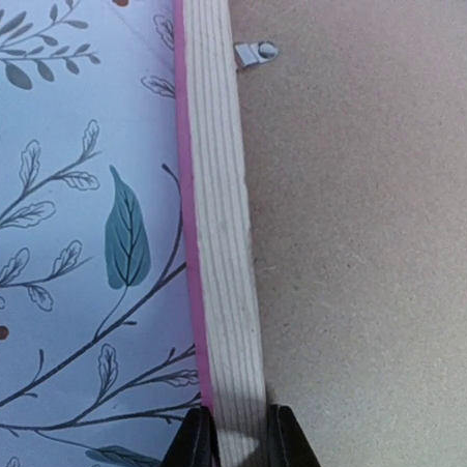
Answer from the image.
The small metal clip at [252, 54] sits 4 in from the gripper's fingertips.
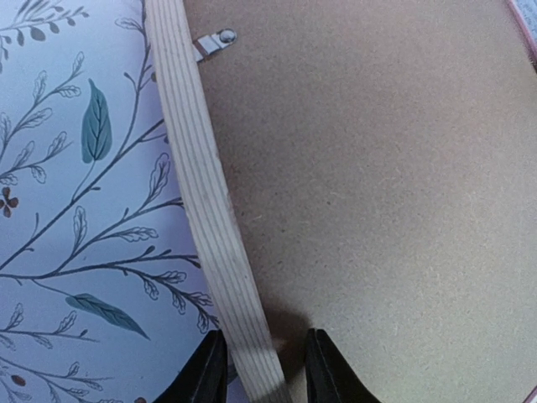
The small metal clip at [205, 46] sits 4 in from the gripper's fingertips.
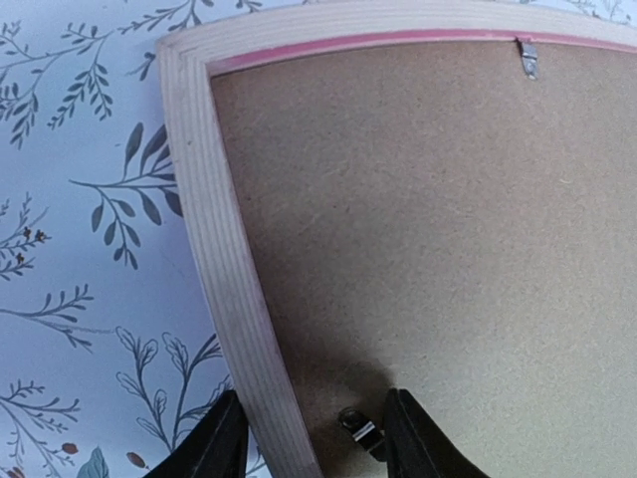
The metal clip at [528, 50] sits 6 in from the gripper's fingertips.
